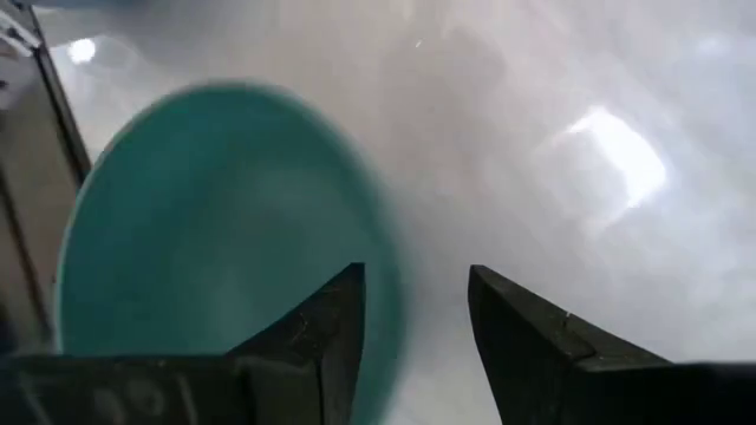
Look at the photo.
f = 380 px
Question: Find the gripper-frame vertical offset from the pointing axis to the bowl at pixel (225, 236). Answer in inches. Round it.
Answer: You'd move 1 in down.

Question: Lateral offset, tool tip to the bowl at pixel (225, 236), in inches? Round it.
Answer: Approximately 4 in left.

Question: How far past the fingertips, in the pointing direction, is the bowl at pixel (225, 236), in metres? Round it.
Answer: About 0.09 m along the axis.

